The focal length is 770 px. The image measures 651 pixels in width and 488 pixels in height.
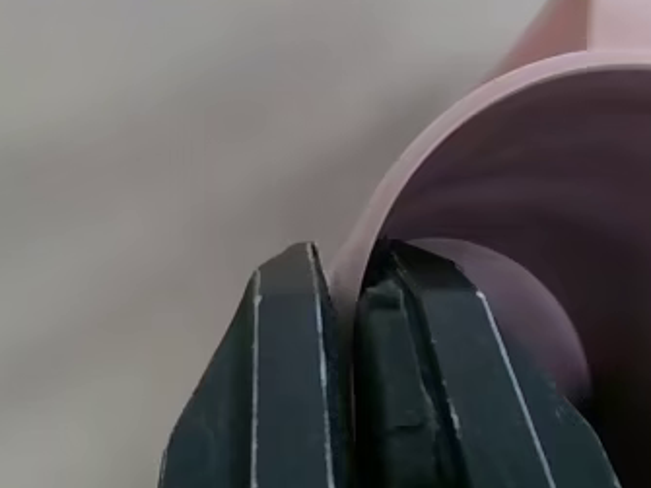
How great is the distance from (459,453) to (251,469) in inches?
0.60

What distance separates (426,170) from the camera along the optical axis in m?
0.090

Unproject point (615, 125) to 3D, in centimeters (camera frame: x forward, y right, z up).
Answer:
(9.3, 3.4, 1.4)

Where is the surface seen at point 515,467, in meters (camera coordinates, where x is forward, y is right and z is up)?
(0.057, 0.014, -0.016)

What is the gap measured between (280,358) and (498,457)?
0.060ft

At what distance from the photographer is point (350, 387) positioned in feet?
0.234

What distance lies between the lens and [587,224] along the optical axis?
0.121 m

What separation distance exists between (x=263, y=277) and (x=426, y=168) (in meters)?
0.027

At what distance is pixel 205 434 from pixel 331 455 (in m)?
0.010

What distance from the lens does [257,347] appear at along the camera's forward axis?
2.56 inches

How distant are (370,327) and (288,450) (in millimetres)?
17

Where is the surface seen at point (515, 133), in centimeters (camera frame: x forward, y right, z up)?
(9.6, 2.3, 1.4)

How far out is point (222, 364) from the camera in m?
0.065

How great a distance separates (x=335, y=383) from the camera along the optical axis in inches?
2.45

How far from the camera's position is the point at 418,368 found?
0.216 feet

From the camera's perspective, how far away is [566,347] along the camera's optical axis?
0.463 feet

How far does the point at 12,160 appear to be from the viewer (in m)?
0.162
